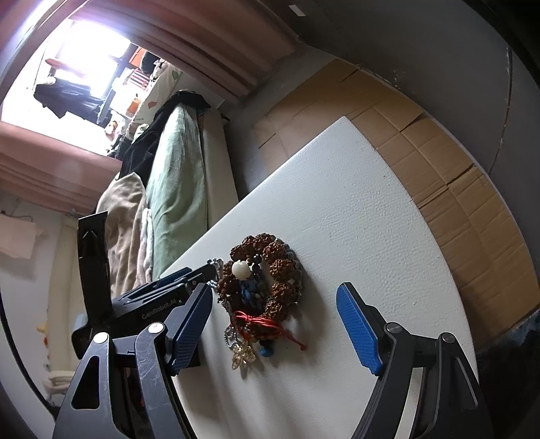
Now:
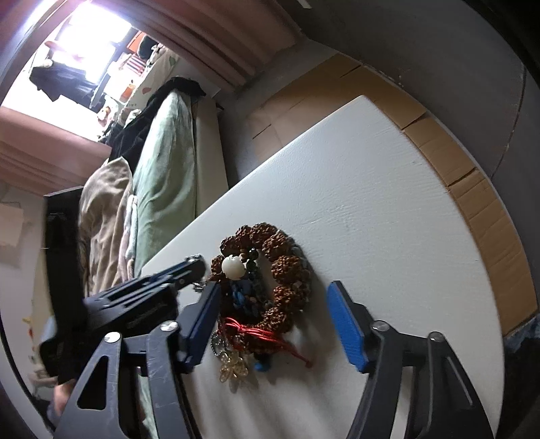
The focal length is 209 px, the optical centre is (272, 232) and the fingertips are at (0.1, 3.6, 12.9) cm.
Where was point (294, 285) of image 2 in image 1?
[288, 282]
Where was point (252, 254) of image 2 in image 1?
[256, 258]
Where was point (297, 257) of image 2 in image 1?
[290, 259]
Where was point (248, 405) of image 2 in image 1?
[257, 388]
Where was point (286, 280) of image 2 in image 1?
[281, 277]
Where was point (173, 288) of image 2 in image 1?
[187, 287]
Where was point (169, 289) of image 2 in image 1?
[184, 288]
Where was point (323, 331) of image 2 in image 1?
[313, 318]
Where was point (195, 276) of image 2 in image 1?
[205, 278]
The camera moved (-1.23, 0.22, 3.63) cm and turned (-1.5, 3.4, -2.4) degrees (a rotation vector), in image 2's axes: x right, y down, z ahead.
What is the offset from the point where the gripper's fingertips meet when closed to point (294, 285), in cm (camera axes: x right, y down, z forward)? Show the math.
In image 1: (288, 282)
Lens distortion: small
Without the rotation = (288, 282) rotated by (1.5, -3.4, 2.4) degrees = (274, 276)
Parallax in x = 274 − 294 = -20 px
Pixels from centre = 274 − 272 = 2 px
Depth = (focal length × move right − pixels from centre × move ahead) ÷ parallax = (209 × (-1.23) − 2 × 3.63) ÷ (-20) = (-257.07 − 7.26) ÷ (-20) = -264.33 ÷ (-20) = 13.2 cm
Right of the camera = (x − centre x) × depth ÷ focal length = (294 − 272) × 13.2 ÷ 209 = 1.4 cm
Down from the camera = (y − centre y) × depth ÷ focal length = (285 − 232) × 13.2 ÷ 209 = 3.3 cm
From the fingertips = (right, down, depth) − fingertips = (1.4, 3.3, 13.2) − (0.1, 3.6, 12.9) = (1.3, -0.3, 0.3) cm
Between the fingers? yes
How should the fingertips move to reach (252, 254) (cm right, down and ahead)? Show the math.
In image 1: (256, 258)
Lens distortion: small
Without the rotation = (256, 258) rotated by (1.5, -3.4, 2.4) degrees = (243, 252)
Parallax in x = 243 − 252 = -9 px, too small to triangulate
Estimated depth ≈ 16.1 cm
Right of the camera = (x − centre x) × depth ÷ focal length = (252 − 272) × 16.1 ÷ 209 = -1.5 cm
Down from the camera = (y − centre y) × depth ÷ focal length = (254 − 232) × 16.1 ÷ 209 = 1.7 cm
From the fingertips = (right, down, depth) − fingertips = (-1.5, 1.7, 16.1) − (0.1, 3.6, 12.9) = (-1.6, -1.9, 3.2) cm
Between the fingers? no
